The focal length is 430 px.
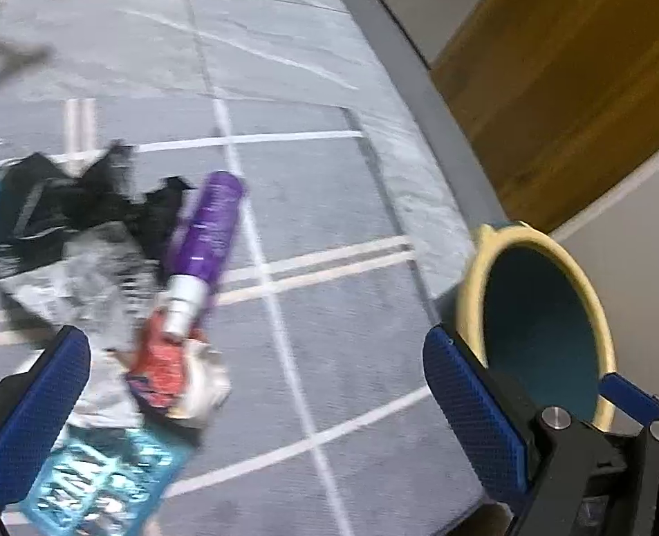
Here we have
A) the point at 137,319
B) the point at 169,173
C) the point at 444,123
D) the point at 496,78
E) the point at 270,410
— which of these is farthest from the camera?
the point at 444,123

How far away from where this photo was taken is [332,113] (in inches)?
16.13

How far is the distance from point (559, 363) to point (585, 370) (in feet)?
0.135

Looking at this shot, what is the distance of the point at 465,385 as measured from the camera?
0.093m

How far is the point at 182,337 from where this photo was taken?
23.1 cm

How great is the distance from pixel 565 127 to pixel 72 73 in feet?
2.662

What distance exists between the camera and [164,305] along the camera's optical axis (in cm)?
23.8

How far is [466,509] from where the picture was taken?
0.984 ft

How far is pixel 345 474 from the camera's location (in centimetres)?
27.1

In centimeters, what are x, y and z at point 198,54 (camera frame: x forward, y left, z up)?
(68.8, 23.5, 39.5)

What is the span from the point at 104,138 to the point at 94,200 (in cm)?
12.6

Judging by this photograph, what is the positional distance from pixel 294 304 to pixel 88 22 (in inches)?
27.68

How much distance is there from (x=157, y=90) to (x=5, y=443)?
0.685 meters

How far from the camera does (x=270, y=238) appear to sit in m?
0.322

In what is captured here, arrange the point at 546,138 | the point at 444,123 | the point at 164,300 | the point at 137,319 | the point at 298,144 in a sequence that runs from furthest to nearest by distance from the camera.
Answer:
the point at 444,123, the point at 546,138, the point at 298,144, the point at 164,300, the point at 137,319

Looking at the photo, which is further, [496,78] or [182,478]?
[496,78]

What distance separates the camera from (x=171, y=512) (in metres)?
0.212

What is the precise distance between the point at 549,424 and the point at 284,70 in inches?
32.31

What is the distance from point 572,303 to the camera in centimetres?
46.0

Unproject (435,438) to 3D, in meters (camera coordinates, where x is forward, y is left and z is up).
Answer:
(0.313, -0.088, -0.136)

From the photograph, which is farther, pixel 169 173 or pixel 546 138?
pixel 546 138

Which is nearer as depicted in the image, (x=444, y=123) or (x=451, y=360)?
(x=451, y=360)

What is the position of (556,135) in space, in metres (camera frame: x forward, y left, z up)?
(0.595, -0.377, 0.196)
